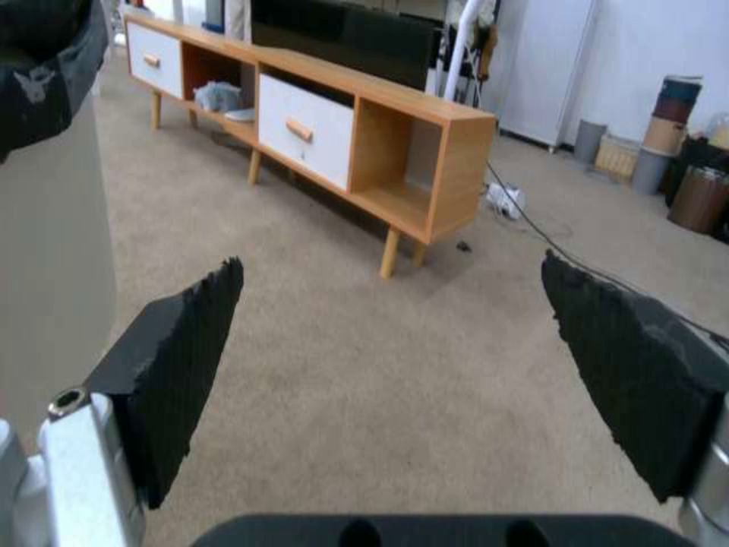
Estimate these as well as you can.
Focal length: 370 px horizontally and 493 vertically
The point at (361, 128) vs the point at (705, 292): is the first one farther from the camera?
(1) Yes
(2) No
2
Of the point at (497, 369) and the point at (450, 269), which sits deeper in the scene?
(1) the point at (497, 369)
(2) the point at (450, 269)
2
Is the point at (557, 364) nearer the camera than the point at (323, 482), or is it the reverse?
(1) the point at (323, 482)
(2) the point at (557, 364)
1
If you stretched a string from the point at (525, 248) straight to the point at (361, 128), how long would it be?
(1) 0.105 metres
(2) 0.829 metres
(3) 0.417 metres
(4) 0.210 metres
2
